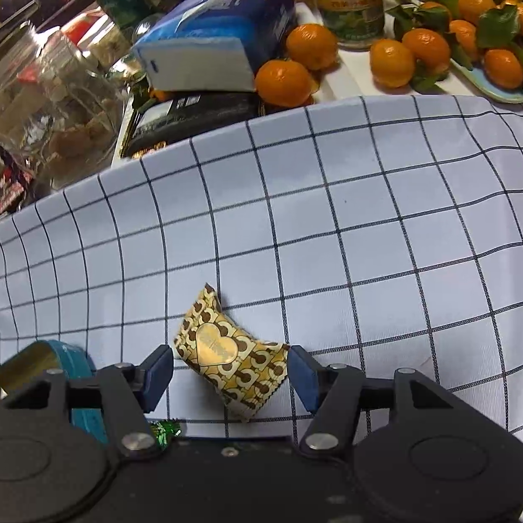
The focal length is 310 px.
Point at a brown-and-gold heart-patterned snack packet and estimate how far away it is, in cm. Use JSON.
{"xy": [246, 368], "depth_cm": 16.4}
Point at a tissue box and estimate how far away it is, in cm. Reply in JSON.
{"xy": [211, 44], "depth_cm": 18.5}
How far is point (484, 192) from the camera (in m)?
0.149
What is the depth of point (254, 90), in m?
0.216
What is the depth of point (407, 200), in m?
0.172
